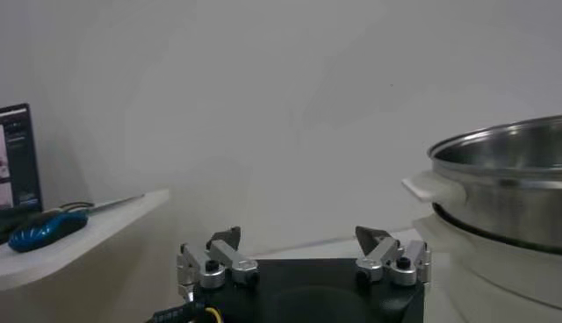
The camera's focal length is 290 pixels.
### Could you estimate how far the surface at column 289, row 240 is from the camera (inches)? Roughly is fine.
27 in

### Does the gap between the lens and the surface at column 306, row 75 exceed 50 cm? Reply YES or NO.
YES

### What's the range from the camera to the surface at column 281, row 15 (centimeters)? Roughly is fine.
61 cm

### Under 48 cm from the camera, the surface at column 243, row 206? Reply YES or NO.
NO

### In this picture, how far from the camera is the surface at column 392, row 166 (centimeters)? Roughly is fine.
64 cm

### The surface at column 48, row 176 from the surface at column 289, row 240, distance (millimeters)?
625 mm

